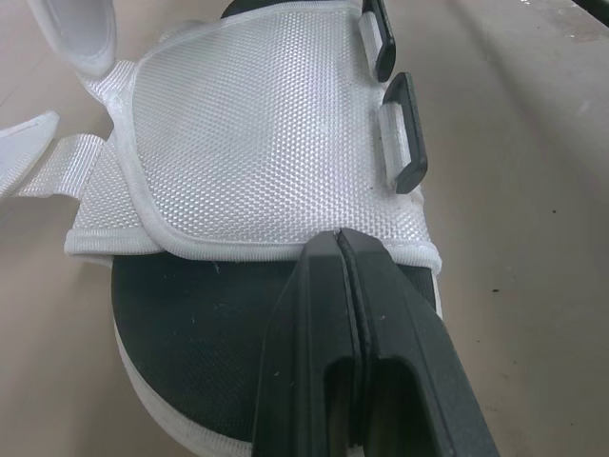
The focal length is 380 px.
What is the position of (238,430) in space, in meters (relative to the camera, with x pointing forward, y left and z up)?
(0.080, 0.015, -0.044)

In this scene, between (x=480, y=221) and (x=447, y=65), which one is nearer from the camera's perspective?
(x=480, y=221)

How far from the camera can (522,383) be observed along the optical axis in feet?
0.324

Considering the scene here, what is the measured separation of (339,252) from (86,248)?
75mm

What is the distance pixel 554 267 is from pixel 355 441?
0.095 meters

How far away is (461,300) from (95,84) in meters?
0.153

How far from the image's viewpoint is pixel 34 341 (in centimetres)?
13.1

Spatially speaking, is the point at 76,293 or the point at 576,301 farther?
the point at 76,293

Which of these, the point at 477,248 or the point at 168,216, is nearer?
the point at 168,216

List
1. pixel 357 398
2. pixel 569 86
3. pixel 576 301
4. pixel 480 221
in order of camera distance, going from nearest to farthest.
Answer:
pixel 357 398 → pixel 576 301 → pixel 480 221 → pixel 569 86

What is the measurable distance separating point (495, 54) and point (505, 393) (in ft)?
0.627

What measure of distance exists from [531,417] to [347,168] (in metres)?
0.081

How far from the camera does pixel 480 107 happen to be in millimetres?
181

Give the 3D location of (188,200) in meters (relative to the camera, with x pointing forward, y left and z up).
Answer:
(0.106, 0.033, 0.008)

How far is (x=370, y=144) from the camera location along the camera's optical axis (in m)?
0.113

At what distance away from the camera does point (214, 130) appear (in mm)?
121

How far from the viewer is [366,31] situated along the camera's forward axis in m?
0.128

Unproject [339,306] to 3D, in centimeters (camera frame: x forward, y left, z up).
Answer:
(6.4, -0.6, -1.3)

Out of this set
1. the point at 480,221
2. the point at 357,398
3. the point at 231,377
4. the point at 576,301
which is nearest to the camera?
the point at 357,398

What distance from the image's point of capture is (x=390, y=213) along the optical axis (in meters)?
0.101

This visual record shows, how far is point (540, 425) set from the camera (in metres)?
0.092

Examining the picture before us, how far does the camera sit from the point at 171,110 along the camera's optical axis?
129 mm

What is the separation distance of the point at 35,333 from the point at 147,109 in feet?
0.296
